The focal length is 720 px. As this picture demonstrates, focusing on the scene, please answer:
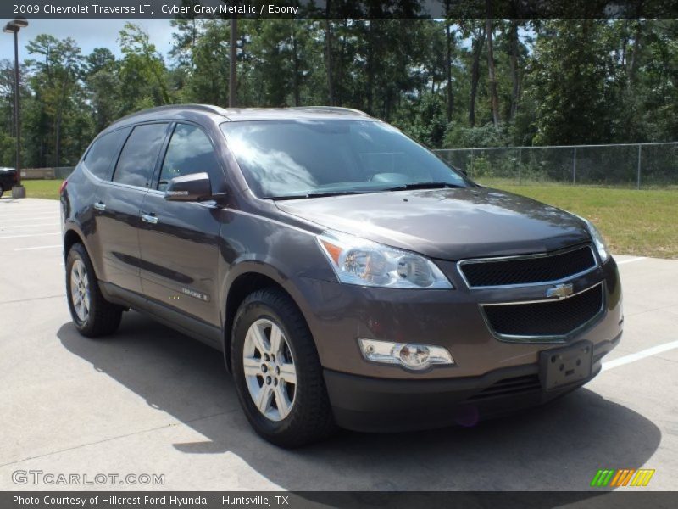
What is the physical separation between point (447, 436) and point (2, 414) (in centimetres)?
269

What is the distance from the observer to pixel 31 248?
12.6 metres

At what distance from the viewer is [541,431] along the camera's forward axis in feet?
13.0

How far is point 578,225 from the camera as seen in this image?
4043 mm

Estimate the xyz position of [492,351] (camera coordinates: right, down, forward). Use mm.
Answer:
(704, 444, 3293)

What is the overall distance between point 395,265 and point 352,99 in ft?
192

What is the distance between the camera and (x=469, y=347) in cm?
326

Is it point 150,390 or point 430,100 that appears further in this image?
point 430,100

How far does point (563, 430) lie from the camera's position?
3.97 metres

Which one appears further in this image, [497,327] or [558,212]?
[558,212]

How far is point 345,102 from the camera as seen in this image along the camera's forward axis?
198 feet

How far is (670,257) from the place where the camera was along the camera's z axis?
986 centimetres

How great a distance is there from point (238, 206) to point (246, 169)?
30 centimetres

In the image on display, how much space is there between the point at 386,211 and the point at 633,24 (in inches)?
1538

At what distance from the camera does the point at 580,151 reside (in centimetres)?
2833

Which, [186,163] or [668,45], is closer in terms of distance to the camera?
[186,163]

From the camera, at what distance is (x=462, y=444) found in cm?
381

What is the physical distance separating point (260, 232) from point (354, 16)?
5479cm

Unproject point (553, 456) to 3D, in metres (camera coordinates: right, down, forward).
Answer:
(1.09, 1.02, 3.63)

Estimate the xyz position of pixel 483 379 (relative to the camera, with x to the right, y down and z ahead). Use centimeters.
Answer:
(66, 57, 329)

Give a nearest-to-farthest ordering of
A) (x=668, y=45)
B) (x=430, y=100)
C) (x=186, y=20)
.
(x=668, y=45), (x=430, y=100), (x=186, y=20)

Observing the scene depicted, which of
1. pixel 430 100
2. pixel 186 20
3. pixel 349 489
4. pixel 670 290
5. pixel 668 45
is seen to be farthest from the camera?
pixel 186 20

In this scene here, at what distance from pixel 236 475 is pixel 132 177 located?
111 inches
